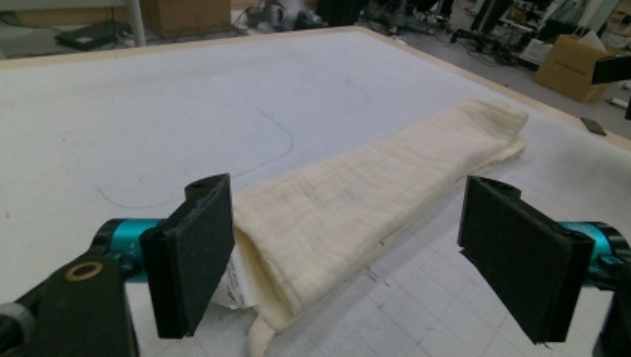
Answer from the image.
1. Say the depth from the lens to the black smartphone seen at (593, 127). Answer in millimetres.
451 millimeters
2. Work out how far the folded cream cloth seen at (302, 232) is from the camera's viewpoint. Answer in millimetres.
176 millimeters
